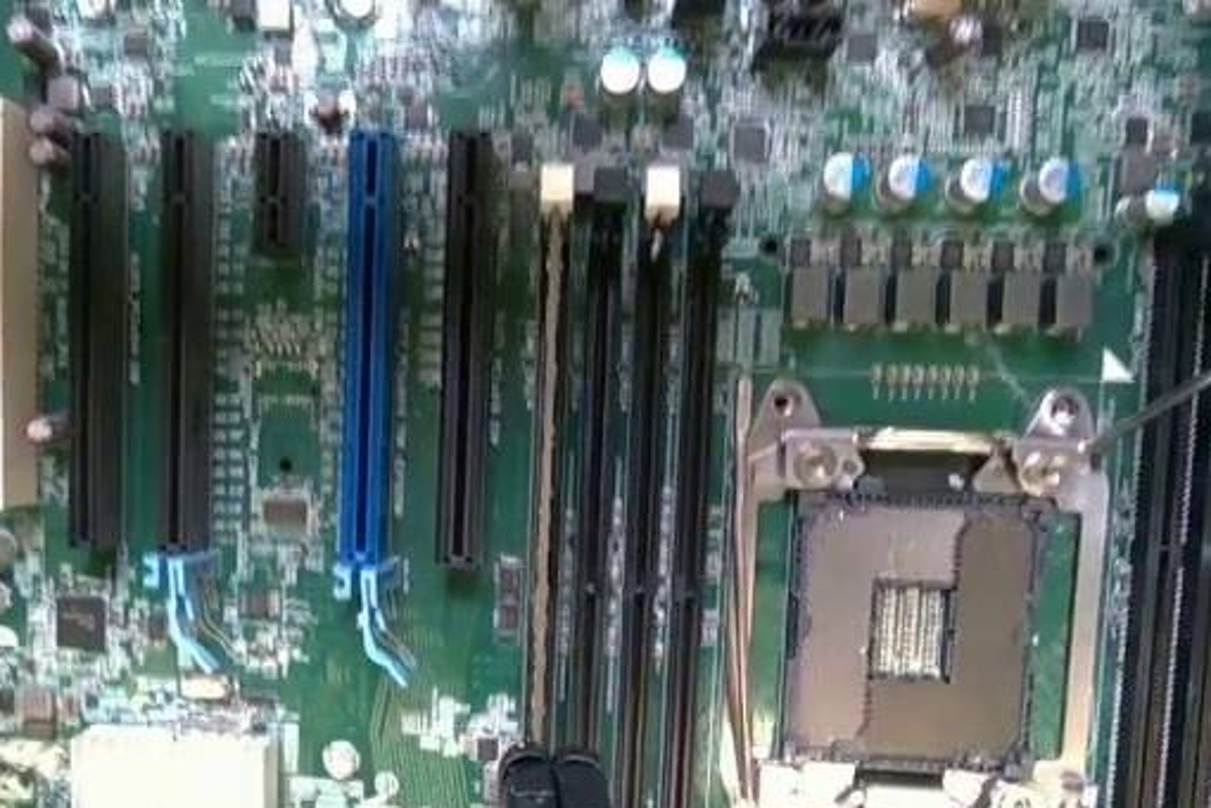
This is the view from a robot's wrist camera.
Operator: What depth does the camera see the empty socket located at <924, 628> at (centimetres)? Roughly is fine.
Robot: Around 20 centimetres.
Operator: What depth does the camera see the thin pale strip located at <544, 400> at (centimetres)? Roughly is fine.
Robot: Around 20 centimetres.
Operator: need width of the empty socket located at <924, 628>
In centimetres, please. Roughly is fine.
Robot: Just about 5 centimetres.
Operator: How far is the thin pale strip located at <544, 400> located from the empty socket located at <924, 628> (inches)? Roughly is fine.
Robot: Looks like 4 inches.
